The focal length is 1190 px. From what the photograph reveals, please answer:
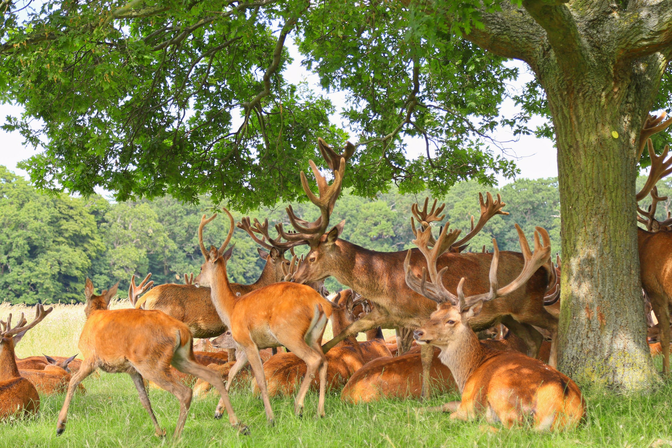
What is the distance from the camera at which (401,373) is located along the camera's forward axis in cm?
1117

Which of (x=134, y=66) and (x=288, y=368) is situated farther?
(x=134, y=66)

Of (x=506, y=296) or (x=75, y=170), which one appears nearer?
(x=506, y=296)

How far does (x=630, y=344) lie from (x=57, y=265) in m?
66.9

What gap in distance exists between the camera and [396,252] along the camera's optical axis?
1281 cm

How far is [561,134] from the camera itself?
1098 centimetres

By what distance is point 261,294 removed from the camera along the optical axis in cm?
1006

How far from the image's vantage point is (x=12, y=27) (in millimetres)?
11547

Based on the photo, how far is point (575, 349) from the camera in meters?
10.2

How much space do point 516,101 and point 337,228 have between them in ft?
35.3

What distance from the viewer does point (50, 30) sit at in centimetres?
1130

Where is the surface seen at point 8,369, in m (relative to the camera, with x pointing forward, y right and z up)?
(12.62, -3.46, -1.54)

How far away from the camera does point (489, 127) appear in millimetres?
21516

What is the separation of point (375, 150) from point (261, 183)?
2.61 meters

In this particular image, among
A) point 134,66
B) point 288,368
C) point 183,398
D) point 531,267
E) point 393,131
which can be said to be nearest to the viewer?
point 183,398

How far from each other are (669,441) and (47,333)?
23.0 meters

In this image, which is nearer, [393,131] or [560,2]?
[560,2]

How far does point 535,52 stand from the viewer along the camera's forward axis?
1120cm

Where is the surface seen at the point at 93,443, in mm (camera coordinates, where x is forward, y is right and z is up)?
(8164, -1661, -1501)

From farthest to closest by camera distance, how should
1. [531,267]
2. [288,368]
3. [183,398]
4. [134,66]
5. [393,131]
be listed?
[393,131] → [134,66] → [288,368] → [531,267] → [183,398]

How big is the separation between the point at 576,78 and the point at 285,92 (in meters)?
12.5

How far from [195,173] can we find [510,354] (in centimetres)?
1158

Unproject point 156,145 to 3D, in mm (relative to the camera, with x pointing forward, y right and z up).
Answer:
(17766, -2677, 1175)
